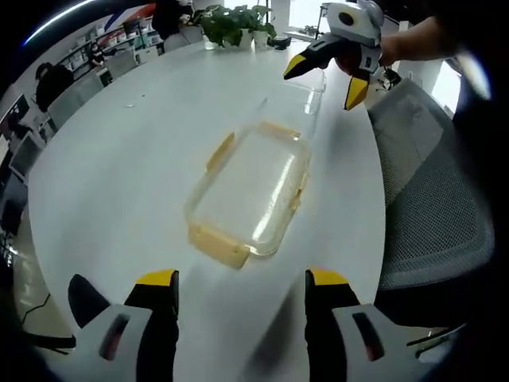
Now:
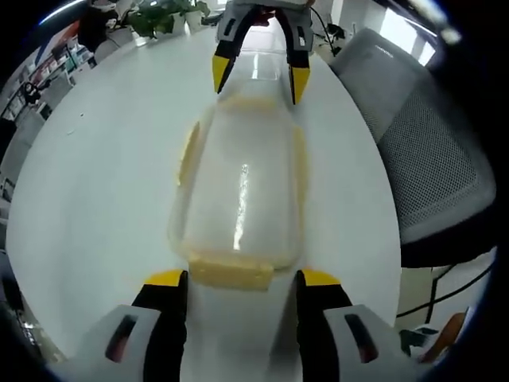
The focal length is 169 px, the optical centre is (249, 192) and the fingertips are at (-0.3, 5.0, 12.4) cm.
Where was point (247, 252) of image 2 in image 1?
[235, 233]
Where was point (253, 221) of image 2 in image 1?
[249, 214]
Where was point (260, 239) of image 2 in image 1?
[249, 227]
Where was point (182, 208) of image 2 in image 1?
[202, 189]
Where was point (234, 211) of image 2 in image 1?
[239, 202]
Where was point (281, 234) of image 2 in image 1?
[266, 229]
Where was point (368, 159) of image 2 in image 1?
[371, 198]
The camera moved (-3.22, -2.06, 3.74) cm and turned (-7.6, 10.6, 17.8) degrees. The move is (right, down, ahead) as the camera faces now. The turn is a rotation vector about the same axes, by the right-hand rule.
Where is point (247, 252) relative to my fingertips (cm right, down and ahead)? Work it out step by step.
Same point in image 1: (235, 233)
Lens distortion: small
Corrected for the turn = (235, 233) rotated by (7.6, -10.6, -17.8) degrees = (214, 218)
Parallax in y = 218 - 252 = -34 px
Pixels from centre = 218 - 192 = 26 px
Depth = (focal length * move down - pixels from centre * move ahead) / parallax = (169 * (-2.06) - 26 * 3.74) / (-34) = (-348.14 - 97.24) / (-34) = -445.38 / (-34) = 13.1 cm
Right of the camera ≈ -0.2 cm
Down from the camera ≈ 4.8 cm
Offset = (right, down, depth) - fingertips = (-0.2, 4.8, 13.1) - (-0.3, 5.0, 12.4) = (0.1, -0.2, 0.7) cm
Between the fingers? maybe
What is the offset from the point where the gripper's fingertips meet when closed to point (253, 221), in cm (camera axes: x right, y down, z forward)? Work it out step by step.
Same point in image 1: (249, 214)
Lens distortion: small
Corrected for the turn = (249, 214) rotated by (7.6, -10.6, -17.8) degrees = (221, 196)
Parallax in x = 221 - 253 = -32 px
Pixels from centre = 221 - 249 = -28 px
Depth = (focal length * move right - pixels from centre * move ahead) / parallax = (169 * (-3.22) - (-28) * 3.74) / (-32) = (-544.18 - (-104.72)) / (-32) = -439.46 / (-32) = 13.7 cm
Right of the camera = (x - centre x) * depth / focal length = (253 - 249) * 13.7 / 169 = 0.3 cm
Down from the camera = (y - centre y) * depth / focal length = (221 - 192) * 13.7 / 169 = 2.4 cm
Offset = (right, down, depth) - fingertips = (0.3, 2.4, 13.7) - (-0.3, 5.0, 12.4) = (0.6, -2.6, 1.3) cm
Between the fingers? no
